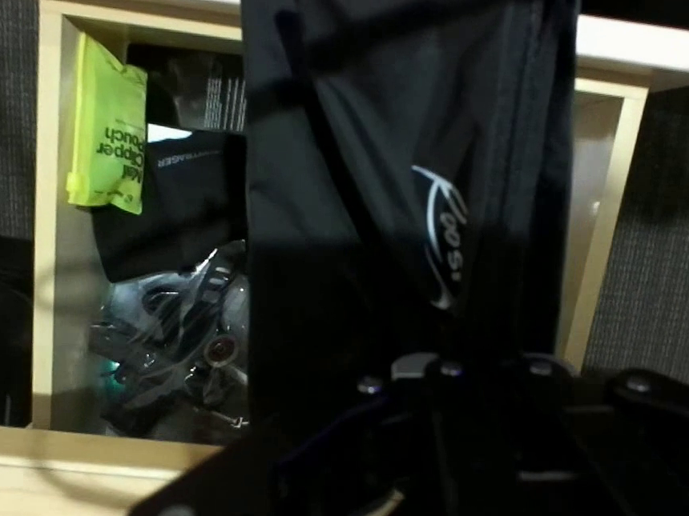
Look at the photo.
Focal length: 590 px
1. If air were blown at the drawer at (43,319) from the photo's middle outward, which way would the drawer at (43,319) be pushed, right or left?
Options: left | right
left
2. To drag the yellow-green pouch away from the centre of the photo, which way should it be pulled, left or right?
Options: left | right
left
